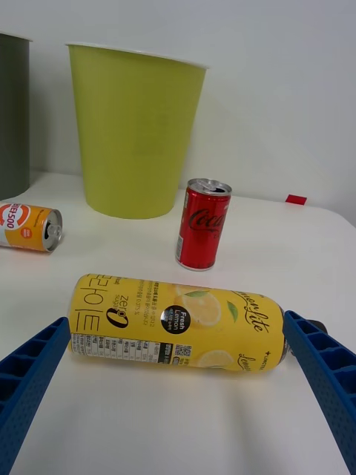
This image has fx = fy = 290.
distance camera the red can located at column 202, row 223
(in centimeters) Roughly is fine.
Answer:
The red can located at column 202, row 223 sits about 33 cm away.
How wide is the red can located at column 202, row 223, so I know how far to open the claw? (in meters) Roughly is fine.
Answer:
0.05 m
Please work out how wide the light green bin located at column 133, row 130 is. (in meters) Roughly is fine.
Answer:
My estimate is 0.17 m.
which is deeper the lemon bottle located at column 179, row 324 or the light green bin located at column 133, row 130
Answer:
the light green bin
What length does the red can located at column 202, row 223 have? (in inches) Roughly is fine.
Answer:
4 in.
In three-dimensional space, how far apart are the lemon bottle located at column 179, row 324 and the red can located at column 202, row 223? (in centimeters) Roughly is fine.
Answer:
I get 14 cm.
